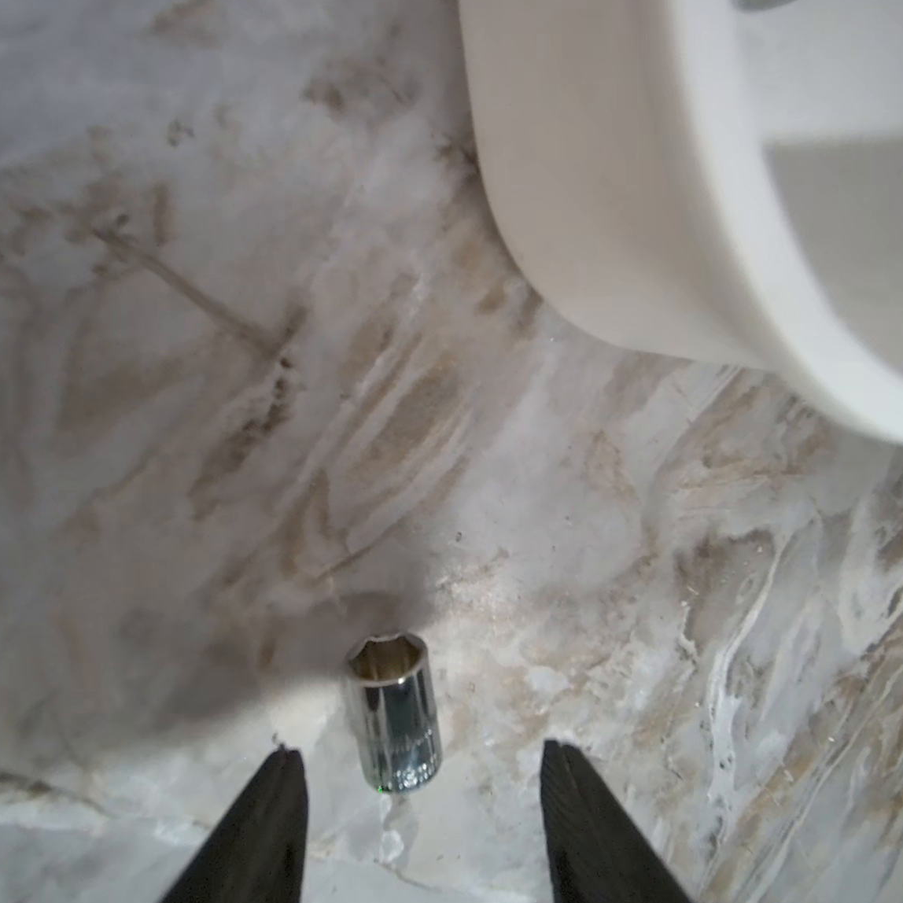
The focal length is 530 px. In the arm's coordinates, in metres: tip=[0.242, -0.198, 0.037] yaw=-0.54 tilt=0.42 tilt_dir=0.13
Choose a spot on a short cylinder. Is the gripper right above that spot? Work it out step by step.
Short cylinder: at (394, 702)
Where the gripper would land: (407, 731)
Offset right in the image ≈ -0.003 m
Offset up in the image ≈ 0.007 m
Image right, in the arm's axes = (cos(yaw), sin(yaw)) = (cos(-0.54), sin(-0.54)) = (0.858, -0.514)
Image up, in the arm's axes = (-sin(yaw), cos(yaw)) = (0.514, 0.858)
Move = offset right · image right + offset up · image up = -0.003 · (0.858, -0.514) + 0.007 · (0.514, 0.858) = (0.001, 0.008) m
New position = tip + move = (0.242, -0.198) + (0.001, 0.008) = (0.243, -0.190) m
Length of the move = √(0.001² + 0.008²) = 0.008 m
Lined up (within 0.02 m)? 0.008 < 0.02, so yes
